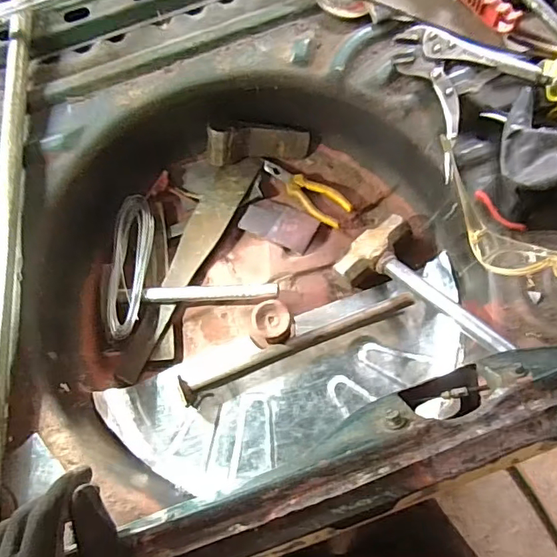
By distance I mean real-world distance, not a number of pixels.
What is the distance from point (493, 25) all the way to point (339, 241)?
0.357m

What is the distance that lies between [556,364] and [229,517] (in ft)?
0.916

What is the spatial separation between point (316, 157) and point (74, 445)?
0.572 metres

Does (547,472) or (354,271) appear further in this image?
(547,472)

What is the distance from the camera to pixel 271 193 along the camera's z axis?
825mm

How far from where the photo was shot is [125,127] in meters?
0.718

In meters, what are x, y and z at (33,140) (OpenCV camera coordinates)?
(-0.333, -0.182, 0.691)

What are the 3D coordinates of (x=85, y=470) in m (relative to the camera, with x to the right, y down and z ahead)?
(-0.140, 0.140, 0.340)

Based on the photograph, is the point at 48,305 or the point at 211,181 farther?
the point at 211,181

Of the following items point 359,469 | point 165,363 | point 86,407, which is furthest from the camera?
point 165,363

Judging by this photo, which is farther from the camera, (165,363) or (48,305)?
(165,363)

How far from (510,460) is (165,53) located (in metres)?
0.701

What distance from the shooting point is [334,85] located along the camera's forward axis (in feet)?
2.373

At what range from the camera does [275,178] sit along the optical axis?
0.824 meters

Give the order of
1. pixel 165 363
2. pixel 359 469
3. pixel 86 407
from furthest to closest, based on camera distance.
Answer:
pixel 165 363 > pixel 86 407 > pixel 359 469

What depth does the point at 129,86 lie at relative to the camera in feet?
2.360

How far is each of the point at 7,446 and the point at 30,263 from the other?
0.238 metres

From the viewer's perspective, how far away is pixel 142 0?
30.14 inches

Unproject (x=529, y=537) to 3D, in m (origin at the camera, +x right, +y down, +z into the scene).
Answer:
(0.713, 0.740, 1.307)

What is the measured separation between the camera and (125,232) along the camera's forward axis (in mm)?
784

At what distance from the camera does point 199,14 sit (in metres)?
0.764

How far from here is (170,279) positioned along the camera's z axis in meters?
0.785

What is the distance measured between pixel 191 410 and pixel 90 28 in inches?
22.74
